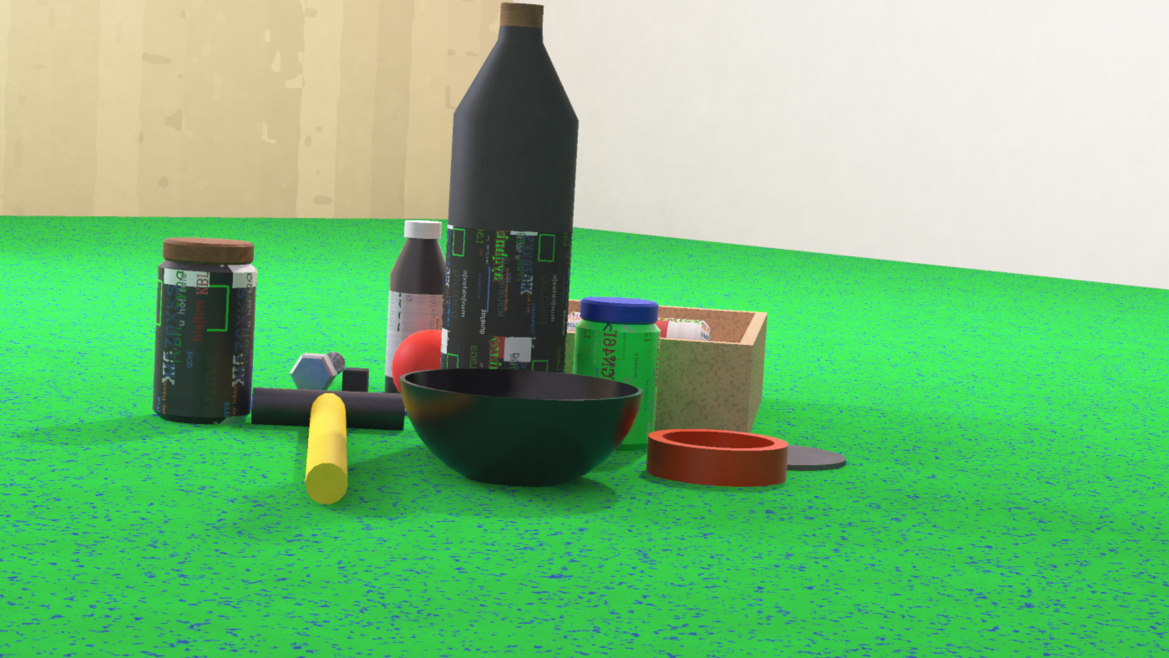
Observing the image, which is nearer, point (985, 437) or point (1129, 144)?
point (985, 437)

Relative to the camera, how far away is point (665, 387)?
167.8 centimetres

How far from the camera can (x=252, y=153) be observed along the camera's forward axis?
4.399 meters

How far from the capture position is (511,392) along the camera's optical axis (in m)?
1.536

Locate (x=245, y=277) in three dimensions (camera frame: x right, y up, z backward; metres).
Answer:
(-0.244, 0.037, -1.625)

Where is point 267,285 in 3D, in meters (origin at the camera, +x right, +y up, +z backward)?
(-0.399, 0.054, -2.842)

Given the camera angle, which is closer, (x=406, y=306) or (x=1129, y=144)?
(x=406, y=306)

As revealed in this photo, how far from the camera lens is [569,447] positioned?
140.6 cm

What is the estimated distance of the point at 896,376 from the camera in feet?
7.263

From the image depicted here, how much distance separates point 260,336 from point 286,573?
3.684ft

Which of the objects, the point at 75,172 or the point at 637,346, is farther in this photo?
the point at 75,172

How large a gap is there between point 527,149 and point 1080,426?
24.35 inches

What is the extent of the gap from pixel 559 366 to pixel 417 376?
12.9 cm

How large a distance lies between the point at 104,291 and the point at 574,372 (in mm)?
1150

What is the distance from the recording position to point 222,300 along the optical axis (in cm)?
161.3

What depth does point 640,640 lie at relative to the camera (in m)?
1.031

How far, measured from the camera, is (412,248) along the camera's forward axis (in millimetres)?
1837

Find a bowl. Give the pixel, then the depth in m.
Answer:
(519, 425), 1.390 m

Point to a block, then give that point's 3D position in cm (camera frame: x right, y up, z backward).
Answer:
(355, 379), at (-18.6, -4.1, -183.4)
